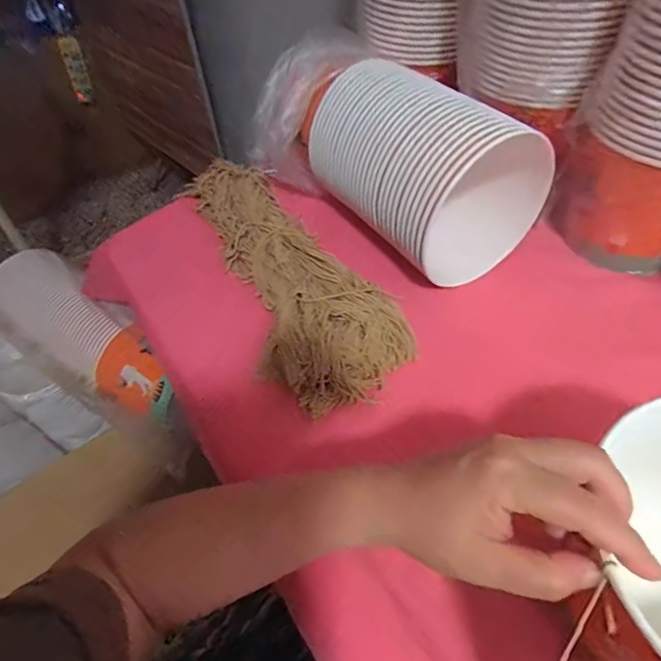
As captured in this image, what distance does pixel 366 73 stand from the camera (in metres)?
0.516

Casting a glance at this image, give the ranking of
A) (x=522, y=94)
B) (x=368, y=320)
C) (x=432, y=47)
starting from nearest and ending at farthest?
(x=368, y=320), (x=522, y=94), (x=432, y=47)

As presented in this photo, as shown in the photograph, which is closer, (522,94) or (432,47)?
(522,94)

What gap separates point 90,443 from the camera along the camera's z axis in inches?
28.78

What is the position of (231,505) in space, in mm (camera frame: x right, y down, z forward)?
(-67, 120, 310)

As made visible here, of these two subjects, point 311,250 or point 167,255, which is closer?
point 311,250

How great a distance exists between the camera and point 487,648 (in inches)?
10.90

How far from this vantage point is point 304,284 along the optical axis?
17.75 inches

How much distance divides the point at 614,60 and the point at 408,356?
32.7 centimetres

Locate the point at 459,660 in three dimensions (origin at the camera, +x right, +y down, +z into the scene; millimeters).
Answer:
(79, 203, 280)

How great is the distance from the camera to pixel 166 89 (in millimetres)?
777

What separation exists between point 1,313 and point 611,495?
970 millimetres

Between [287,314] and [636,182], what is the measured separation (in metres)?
0.367

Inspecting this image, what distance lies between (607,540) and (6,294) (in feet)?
3.079

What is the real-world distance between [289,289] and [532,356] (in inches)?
10.19

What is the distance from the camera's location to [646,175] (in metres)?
0.440

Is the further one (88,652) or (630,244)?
(630,244)

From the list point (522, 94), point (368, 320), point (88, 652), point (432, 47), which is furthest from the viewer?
point (432, 47)

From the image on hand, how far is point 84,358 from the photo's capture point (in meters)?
0.987

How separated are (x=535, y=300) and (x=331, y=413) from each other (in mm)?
268

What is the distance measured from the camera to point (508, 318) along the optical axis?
0.493 meters

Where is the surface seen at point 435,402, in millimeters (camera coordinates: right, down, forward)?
(101, 69, 436)

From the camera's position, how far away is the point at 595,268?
0.524m
